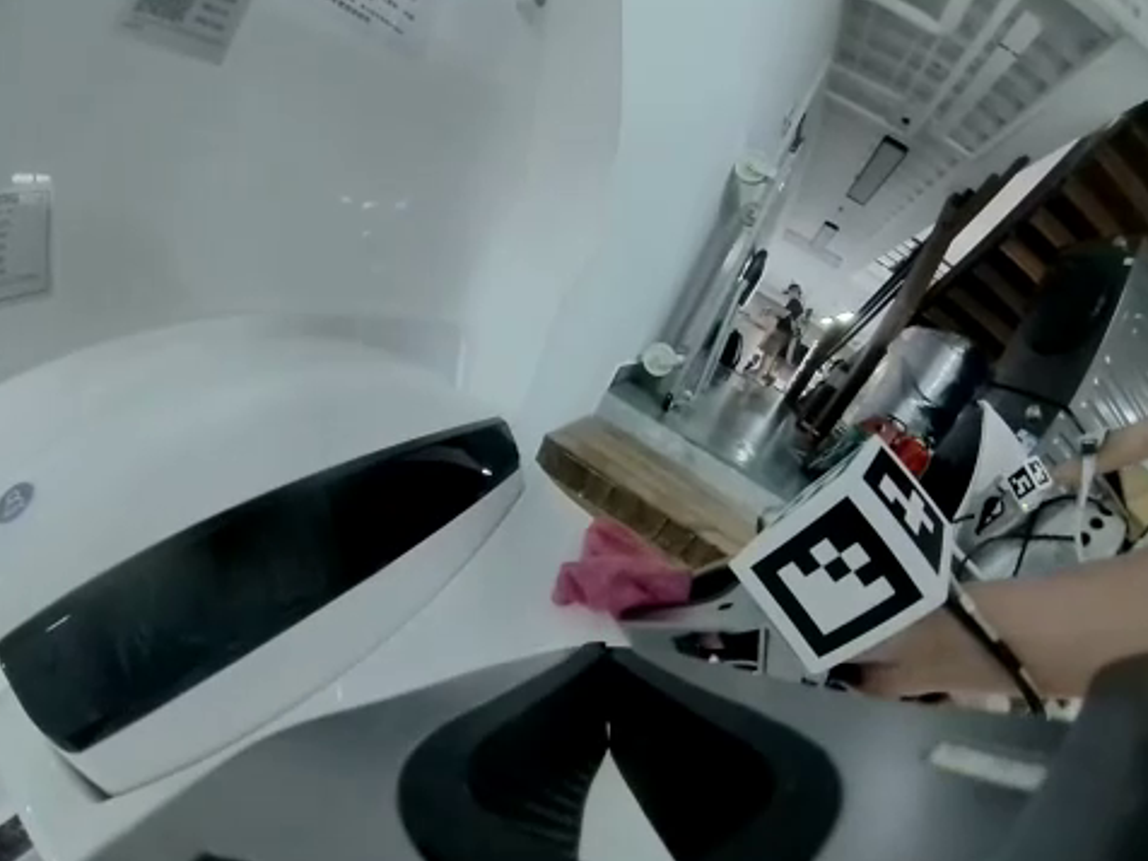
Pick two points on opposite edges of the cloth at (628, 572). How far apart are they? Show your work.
Physical size ≈ 8.6 cm
Opposite edges: (572, 559), (692, 588)
Size in pixels = √((692 - 572)² + (588 - 559)²) = 123 px
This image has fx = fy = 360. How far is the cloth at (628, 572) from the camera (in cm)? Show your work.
Distance from the camera = focal length · physical size / size in pixels = 360 · 8.6 / 123 = 25.2 cm
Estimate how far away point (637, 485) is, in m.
1.032
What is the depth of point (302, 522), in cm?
12.8
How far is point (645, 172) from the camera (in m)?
0.621
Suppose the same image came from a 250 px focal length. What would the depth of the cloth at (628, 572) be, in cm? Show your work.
Distance from the camera = focal length · physical size / size in pixels = 250 · 8.6 / 123 = 17.5 cm
